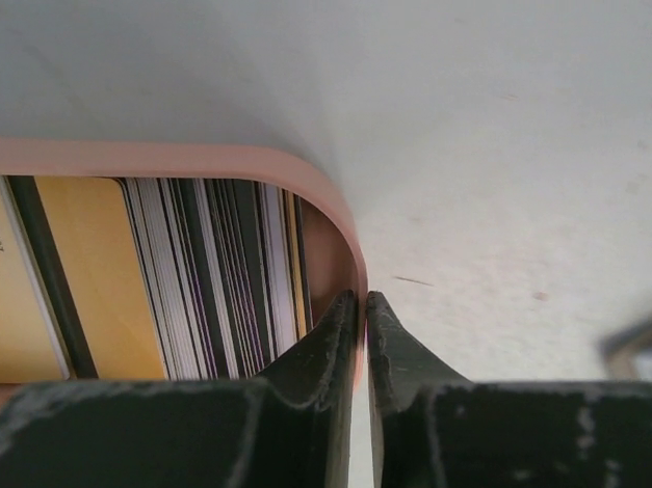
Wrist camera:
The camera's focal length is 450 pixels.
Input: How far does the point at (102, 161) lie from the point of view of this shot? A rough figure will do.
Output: Maybe 15 cm.
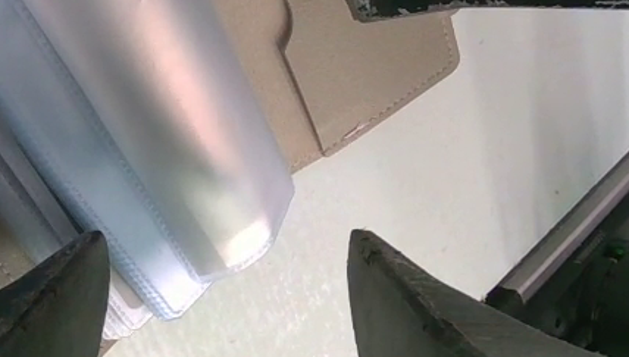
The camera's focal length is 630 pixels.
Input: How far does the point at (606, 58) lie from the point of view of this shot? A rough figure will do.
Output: Maybe 36 cm.
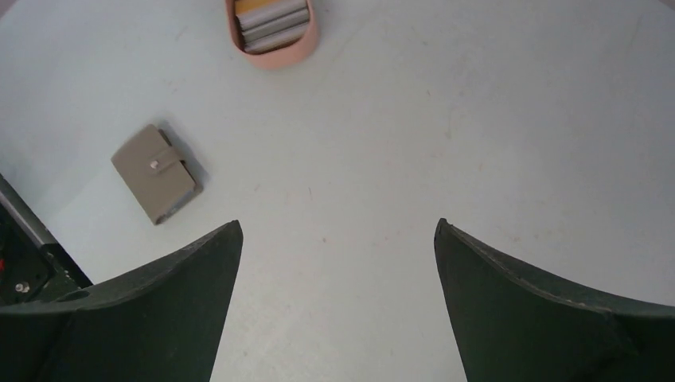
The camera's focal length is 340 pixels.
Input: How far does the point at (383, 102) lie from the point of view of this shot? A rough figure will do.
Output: Maybe 41 cm.
